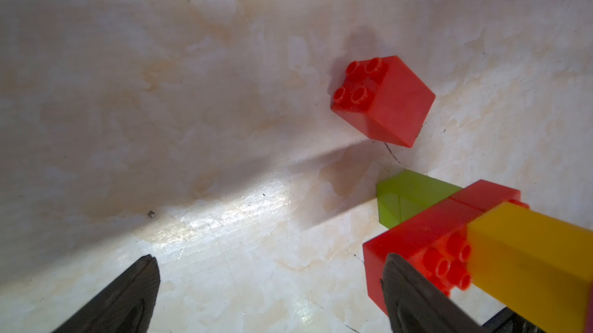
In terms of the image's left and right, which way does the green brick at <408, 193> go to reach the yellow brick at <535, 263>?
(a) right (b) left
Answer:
a
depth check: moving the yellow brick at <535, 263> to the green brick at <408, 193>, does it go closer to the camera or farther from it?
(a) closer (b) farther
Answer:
b
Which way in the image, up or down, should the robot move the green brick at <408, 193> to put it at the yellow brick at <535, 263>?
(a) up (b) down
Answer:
b
